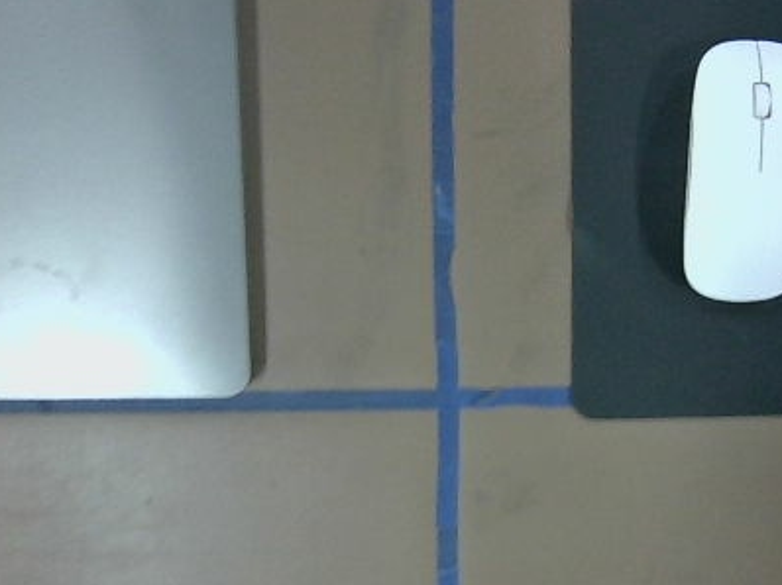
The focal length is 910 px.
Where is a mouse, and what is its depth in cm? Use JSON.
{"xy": [757, 110], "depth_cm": 38.6}
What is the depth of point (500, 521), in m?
0.43
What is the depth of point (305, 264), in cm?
40.7
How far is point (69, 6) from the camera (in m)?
0.38
